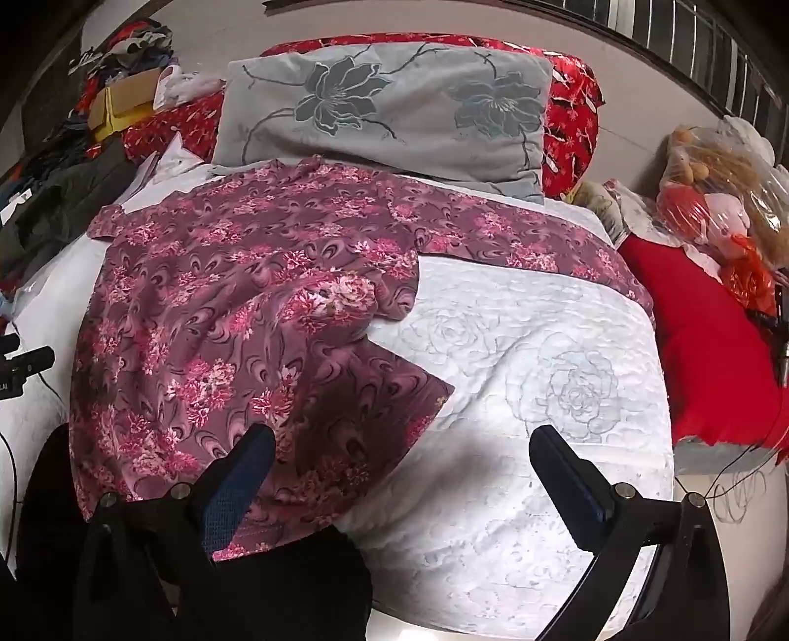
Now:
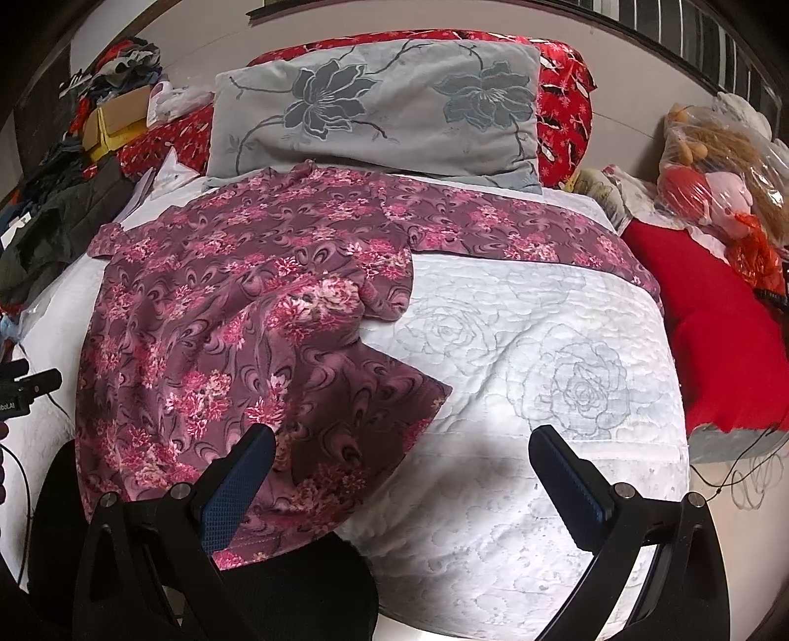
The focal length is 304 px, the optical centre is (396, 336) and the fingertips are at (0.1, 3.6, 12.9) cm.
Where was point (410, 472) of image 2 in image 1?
[412, 466]
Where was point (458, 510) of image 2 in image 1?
[456, 504]
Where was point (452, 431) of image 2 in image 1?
[453, 429]
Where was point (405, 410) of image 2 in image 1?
[409, 407]
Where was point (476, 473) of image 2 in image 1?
[474, 469]
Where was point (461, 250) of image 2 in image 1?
[466, 255]
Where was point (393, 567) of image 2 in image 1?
[389, 559]
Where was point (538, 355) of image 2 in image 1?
[536, 361]
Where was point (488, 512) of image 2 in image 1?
[485, 507]
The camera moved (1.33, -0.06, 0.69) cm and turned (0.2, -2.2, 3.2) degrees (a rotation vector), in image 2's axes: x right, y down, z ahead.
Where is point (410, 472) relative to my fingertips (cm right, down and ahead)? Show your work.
In image 1: (412, 466)
Lens distortion: small
Corrected for the turn = (412, 466) rotated by (-0.2, 2.2, -3.2) degrees = (431, 466)
Disparity in x = 431 - 410 = 21 px
Pixels from centre = 431 - 396 = 35 px
Depth = (focal length * move right - pixels from centre * move ahead) / disparity = (304 * 1.33 - 35 * 0.69) / 21 = (404.32 - 24.15) / 21 = 380.17 / 21 = 18.1 cm
Right of the camera ≈ 0.9 cm
Down from the camera ≈ 8.7 cm
From the fingertips = (right, down, depth) - fingertips = (0.9, 8.7, 18.1) - (0.1, 3.6, 12.9) = (0.8, 5.1, 5.2) cm
Would closing now pinch that exact spot? no
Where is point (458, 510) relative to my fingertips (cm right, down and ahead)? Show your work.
In image 1: (456, 504)
Lens distortion: large, but it has little effect on this depth
Corrected for the turn = (456, 504) rotated by (-0.2, 2.2, -3.2) degrees = (478, 503)
Disparity in x = 478 - 458 = 20 px
Pixels from centre = 478 - 396 = 82 px
Depth = (focal length * move right - pixels from centre * move ahead) / disparity = (304 * 1.33 - 82 * 0.69) / 20 = (404.32 - 56.58) / 20 = 347.74 / 20 = 17.4 cm
Right of the camera ≈ 4.1 cm
Down from the camera ≈ 11.4 cm
From the fingertips = (right, down, depth) - fingertips = (4.1, 11.4, 17.4) - (0.1, 3.6, 12.9) = (4.0, 7.8, 4.5) cm
Would closing now pinch that exact spot? no
